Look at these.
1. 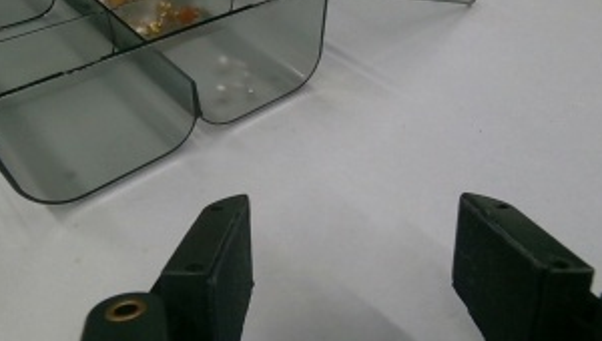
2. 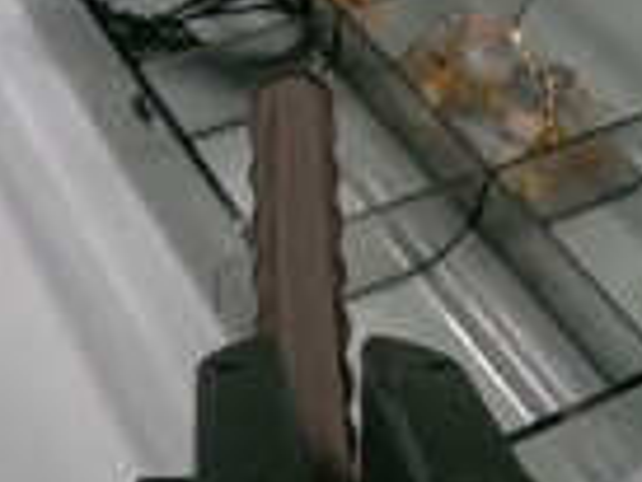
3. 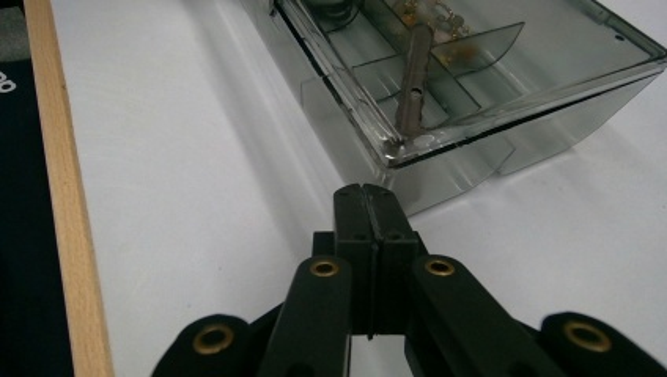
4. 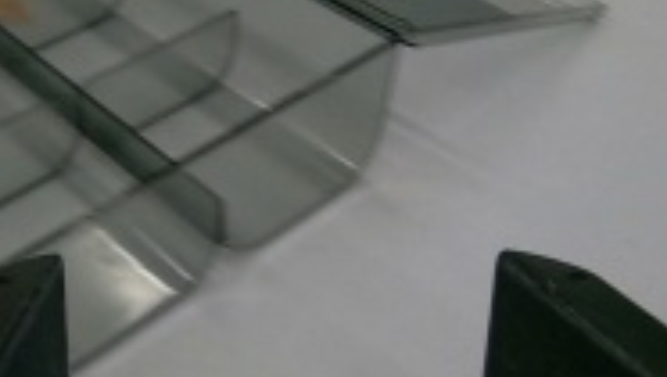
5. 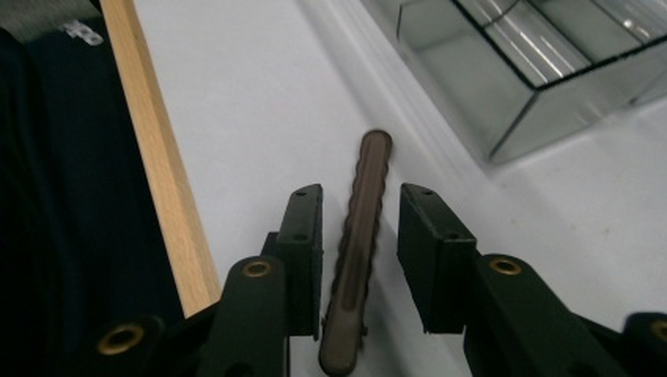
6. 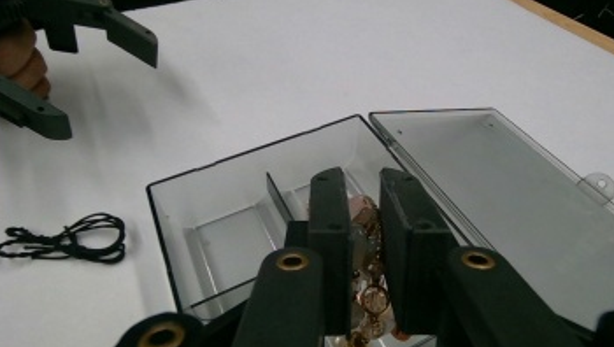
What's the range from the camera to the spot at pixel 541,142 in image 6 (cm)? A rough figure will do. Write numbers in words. twenty-six centimetres
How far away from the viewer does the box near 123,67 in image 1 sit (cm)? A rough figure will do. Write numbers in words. twelve centimetres
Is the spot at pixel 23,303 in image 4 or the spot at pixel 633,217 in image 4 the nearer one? the spot at pixel 23,303 in image 4
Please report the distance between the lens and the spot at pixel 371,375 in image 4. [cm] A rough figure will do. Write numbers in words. eighteen centimetres
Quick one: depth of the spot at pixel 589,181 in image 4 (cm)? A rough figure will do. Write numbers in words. twenty-four centimetres
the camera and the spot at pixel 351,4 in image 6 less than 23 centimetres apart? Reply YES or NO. NO
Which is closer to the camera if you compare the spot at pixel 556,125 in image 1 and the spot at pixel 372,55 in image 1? the spot at pixel 556,125 in image 1
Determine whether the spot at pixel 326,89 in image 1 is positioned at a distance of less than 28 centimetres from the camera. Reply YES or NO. YES
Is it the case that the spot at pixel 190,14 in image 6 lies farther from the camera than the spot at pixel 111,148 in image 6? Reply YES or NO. YES
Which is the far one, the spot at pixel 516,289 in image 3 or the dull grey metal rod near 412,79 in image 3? the dull grey metal rod near 412,79 in image 3
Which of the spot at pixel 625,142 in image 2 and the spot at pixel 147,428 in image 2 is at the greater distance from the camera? the spot at pixel 625,142 in image 2
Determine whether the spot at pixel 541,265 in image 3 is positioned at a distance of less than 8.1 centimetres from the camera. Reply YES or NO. NO
